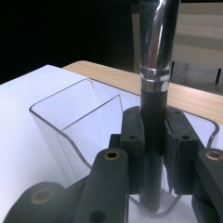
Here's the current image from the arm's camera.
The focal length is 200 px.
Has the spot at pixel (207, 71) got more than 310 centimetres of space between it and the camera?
no
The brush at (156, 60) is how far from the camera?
7.6 centimetres
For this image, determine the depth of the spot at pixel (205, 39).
122.7 centimetres
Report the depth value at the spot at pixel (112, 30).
113.2 centimetres
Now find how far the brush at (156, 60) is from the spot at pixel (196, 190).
5.1 centimetres
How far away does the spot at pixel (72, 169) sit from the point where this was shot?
15.7 centimetres
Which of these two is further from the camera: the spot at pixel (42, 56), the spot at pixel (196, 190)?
the spot at pixel (42, 56)
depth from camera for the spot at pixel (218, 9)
109.3 centimetres
